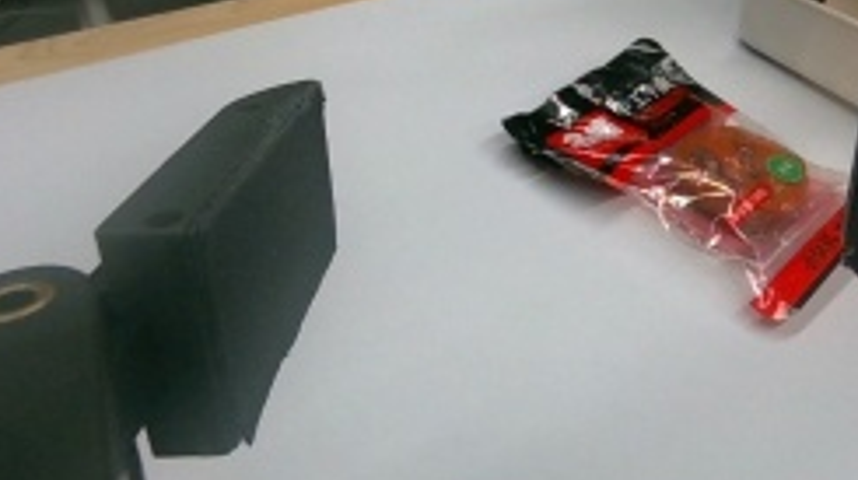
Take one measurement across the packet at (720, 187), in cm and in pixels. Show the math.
True size ≈ 15.3 cm
Opposite edges: (573, 84), (832, 265)
Size in pixels = √((832 - 573)² + (265 - 84)²) = 316 px
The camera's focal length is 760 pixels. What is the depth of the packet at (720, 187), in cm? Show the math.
Distance = focal length × true size / size in pixels = 760 × 15.3 / 316 = 36.8 cm
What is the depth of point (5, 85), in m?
0.37
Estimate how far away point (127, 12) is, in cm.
175.7
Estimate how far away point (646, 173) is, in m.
0.34
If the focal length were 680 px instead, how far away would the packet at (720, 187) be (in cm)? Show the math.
Distance = focal length × true size / size in pixels = 680 × 15.3 / 316 = 32.9 cm
